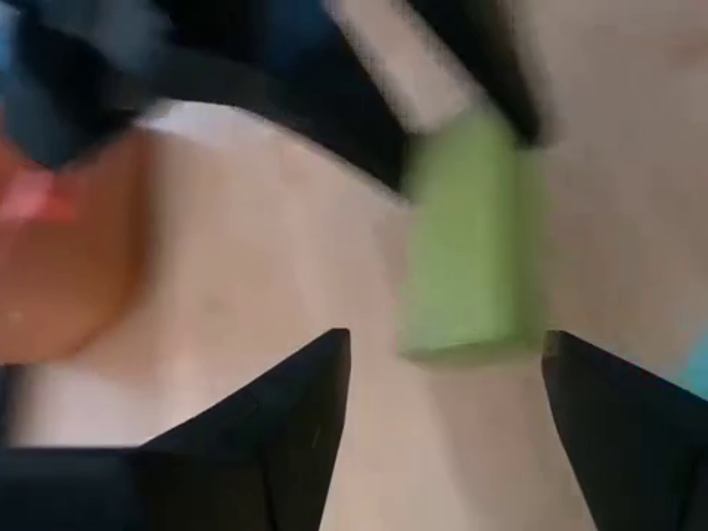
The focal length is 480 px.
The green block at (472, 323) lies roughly 1.8cm from the fingertips.
